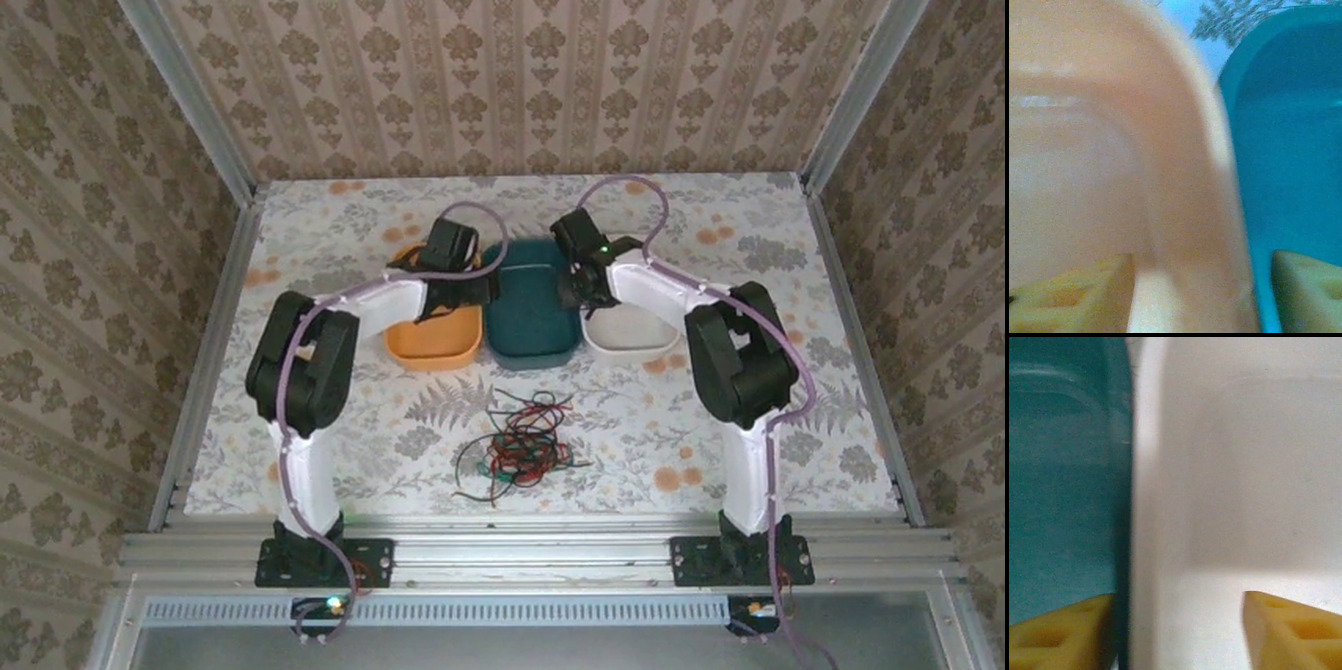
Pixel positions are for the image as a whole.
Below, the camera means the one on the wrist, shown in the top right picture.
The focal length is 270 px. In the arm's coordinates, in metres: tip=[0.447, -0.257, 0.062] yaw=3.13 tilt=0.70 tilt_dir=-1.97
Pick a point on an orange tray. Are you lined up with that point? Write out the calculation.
Orange tray: pixel (1056, 153)
Spot straight below the gripper: (1182, 255)
Gap right in the picture ≈ -0.057 m
Gap up in the picture ≈ 0.045 m
Picture right, in the arm's axes = (cos(yaw), sin(yaw)) = (cos(3.13), sin(3.13)) = (-1.000, 0.012)
Picture up, in the arm's axes = (-sin(yaw), cos(yaw)) = (-0.012, -1.000)
Move = gap right × picture right + gap up × picture up = -0.057 × (-1.000, 0.012) + 0.045 × (-0.012, -1.000) = (0.056, -0.046) m
Target = tip + move = (0.447, -0.257) + (0.056, -0.046) = (0.503, -0.303) m
Length of the move = √(0.056² + (-0.046)²) = 0.072 m
Lined up (within 0.02 m)? 0.072 ≥ 0.02, so no
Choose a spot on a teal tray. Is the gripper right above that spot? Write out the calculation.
Teal tray: pixel (1320, 166)
Spot straight below the gripper: (1182, 255)
Gap right in the picture ≈ 0.080 m
Gap up in the picture ≈ 0.045 m
Picture right, in the arm's axes = (cos(yaw), sin(yaw)) = (cos(3.13), sin(3.13)) = (-1.000, 0.012)
Picture up, in the arm's axes = (-sin(yaw), cos(yaw)) = (-0.012, -1.000)
Move = gap right × picture right + gap up × picture up = 0.080 × (-1.000, 0.012) + 0.045 × (-0.012, -1.000) = (-0.081, -0.044) m
Target = tip + move = (0.447, -0.257) + (-0.081, -0.044) = (0.366, -0.301) m
Length of the move = √((-0.081)² + (-0.044)²) = 0.092 m
Lined up (within 0.02 m)? 0.092 ≥ 0.02, so no
